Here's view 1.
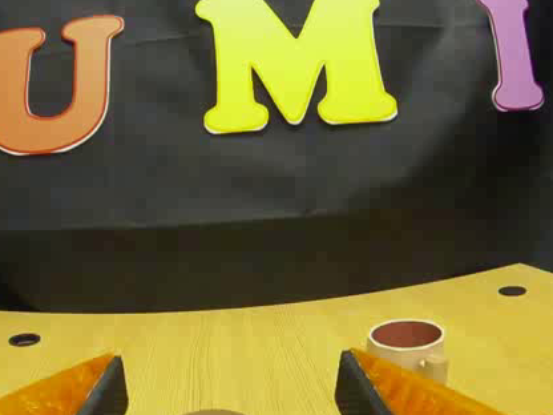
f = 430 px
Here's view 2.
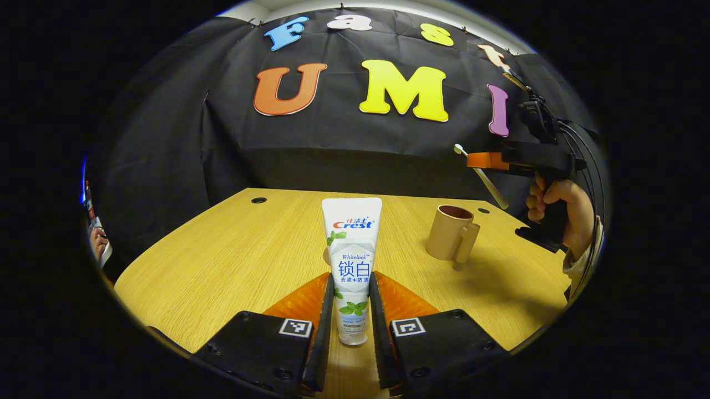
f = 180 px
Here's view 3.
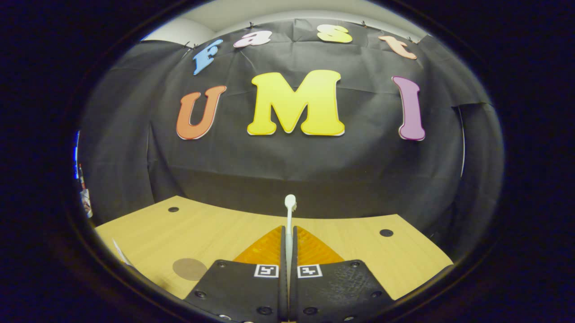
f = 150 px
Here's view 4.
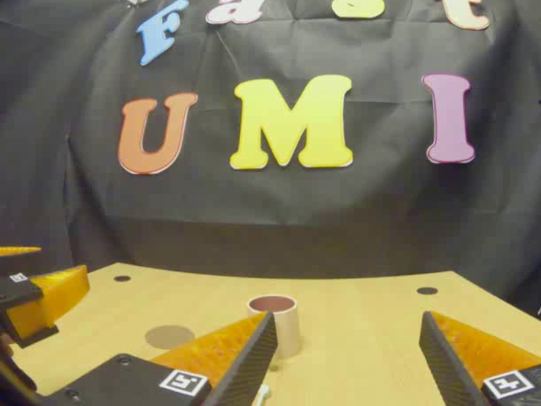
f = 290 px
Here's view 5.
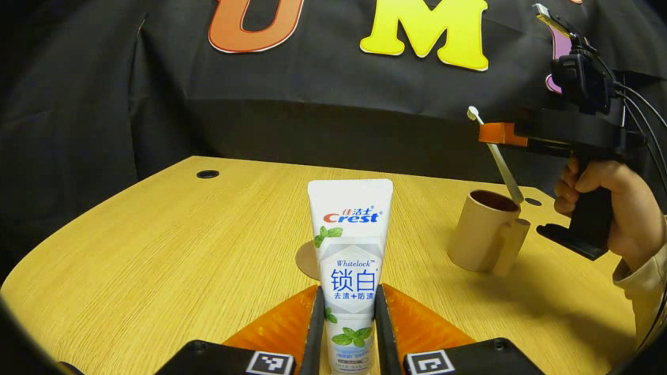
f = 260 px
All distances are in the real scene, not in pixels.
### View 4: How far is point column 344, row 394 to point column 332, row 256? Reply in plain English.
roughly 20.5 in

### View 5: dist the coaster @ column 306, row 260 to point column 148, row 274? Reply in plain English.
7.6 in

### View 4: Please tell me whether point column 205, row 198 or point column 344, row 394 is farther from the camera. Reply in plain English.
Looks like point column 205, row 198.

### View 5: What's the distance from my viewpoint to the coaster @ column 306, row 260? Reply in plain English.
It's about 11.1 in away.

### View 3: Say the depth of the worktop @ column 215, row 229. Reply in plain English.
It's roughly 16.1 in from the lens.

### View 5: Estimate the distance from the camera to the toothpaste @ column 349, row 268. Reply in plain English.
Around 4.7 in.

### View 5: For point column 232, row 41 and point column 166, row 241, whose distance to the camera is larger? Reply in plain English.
The more distant is point column 232, row 41.

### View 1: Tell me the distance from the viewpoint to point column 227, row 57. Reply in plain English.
About 26.8 in.

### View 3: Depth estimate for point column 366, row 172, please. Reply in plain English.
Somewhere near 17.9 in.

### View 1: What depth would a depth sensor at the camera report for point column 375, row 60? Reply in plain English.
28.2 in or so.

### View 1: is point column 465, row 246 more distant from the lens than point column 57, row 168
Yes

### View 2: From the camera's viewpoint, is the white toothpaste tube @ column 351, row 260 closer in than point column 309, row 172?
Yes

